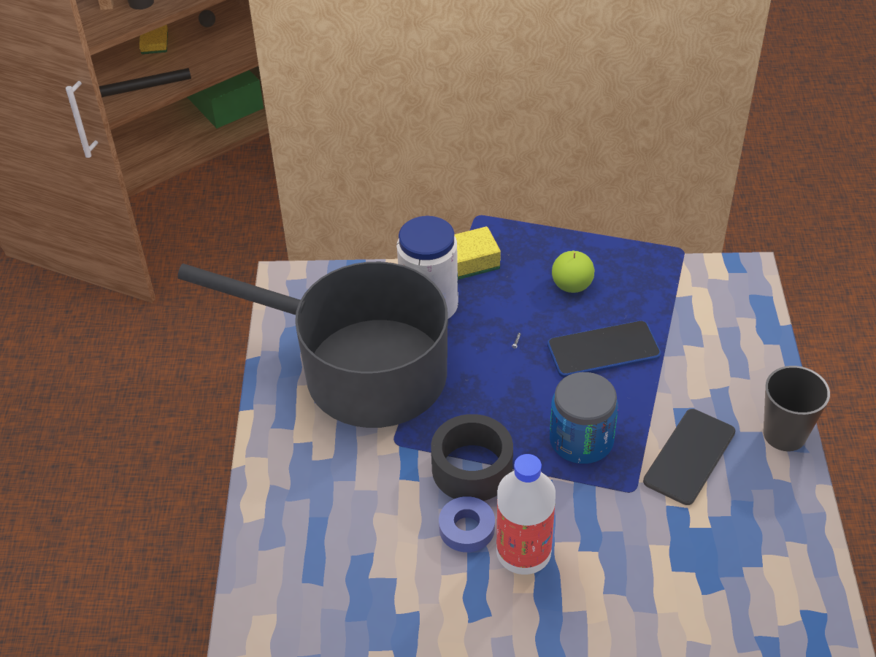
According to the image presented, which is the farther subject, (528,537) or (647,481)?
(647,481)

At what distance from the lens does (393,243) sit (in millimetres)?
2320

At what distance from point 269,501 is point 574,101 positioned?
85.8cm

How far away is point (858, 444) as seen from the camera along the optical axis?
96.19 inches

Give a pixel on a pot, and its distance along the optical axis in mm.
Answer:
(362, 337), 1812 mm

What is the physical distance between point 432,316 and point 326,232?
583 mm

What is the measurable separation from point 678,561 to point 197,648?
3.198ft

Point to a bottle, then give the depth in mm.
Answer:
(525, 517), 1464 mm

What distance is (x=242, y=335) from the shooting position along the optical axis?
2.669 meters

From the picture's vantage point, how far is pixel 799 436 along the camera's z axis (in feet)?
5.370

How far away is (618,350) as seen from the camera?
5.834ft

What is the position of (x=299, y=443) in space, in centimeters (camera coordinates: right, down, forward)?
(-18.2, 15.1, 169.5)

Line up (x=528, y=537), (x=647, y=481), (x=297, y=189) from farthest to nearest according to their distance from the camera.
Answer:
(x=297, y=189)
(x=647, y=481)
(x=528, y=537)

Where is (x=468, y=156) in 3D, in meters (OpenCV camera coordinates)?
(0.051, -0.289, 2.170)

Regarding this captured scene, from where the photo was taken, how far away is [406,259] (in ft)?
5.722

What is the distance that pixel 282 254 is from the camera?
2828 millimetres

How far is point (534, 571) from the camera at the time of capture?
1552 mm

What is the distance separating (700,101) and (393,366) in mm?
713
